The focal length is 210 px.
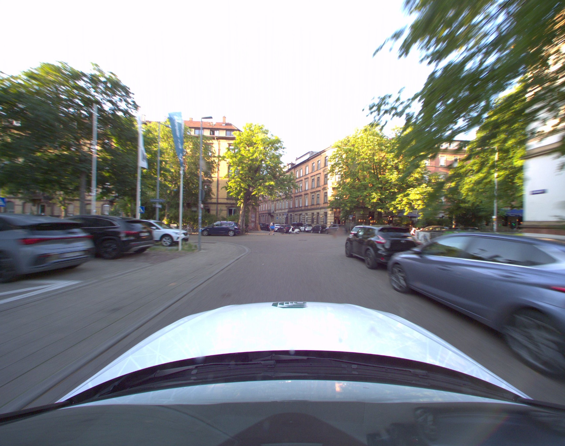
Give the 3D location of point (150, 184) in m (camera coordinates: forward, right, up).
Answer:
(15.71, -10.10, 2.70)

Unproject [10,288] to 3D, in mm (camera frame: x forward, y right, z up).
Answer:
(4442, -5791, -1391)

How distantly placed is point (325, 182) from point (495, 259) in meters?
38.3

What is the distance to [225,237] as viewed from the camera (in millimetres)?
21687

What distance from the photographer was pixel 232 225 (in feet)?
77.8

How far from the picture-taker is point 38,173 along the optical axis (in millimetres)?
10353

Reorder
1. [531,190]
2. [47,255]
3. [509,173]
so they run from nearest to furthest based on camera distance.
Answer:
[509,173] < [47,255] < [531,190]

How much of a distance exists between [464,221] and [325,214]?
21217 mm

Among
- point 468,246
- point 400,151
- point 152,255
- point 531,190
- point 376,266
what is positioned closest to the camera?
point 468,246

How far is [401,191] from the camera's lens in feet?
90.8

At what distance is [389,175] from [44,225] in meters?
28.6

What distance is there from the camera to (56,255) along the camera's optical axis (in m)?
5.32

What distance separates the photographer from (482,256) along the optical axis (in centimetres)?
317

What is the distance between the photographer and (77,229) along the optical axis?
19.4ft

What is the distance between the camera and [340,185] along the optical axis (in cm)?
3183

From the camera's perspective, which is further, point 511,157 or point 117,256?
point 117,256

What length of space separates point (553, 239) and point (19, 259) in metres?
9.45

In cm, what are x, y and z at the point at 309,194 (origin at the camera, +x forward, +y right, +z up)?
(4559, 496, 582)

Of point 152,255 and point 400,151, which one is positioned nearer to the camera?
point 400,151

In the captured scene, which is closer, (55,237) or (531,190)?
(55,237)

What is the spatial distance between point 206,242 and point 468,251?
1488cm

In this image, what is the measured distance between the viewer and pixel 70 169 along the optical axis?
44.0 feet

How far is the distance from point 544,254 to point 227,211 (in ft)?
116
